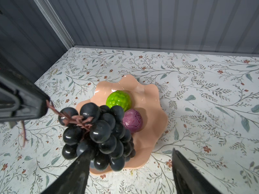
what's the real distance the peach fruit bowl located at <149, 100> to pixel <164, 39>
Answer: 0.318 m
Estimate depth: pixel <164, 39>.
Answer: 0.479 m
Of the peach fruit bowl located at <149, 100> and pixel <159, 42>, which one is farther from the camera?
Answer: pixel <159, 42>
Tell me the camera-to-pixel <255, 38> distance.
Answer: 0.351 m
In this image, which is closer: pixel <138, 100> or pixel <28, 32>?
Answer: pixel <138, 100>
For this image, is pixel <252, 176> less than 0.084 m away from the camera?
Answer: no
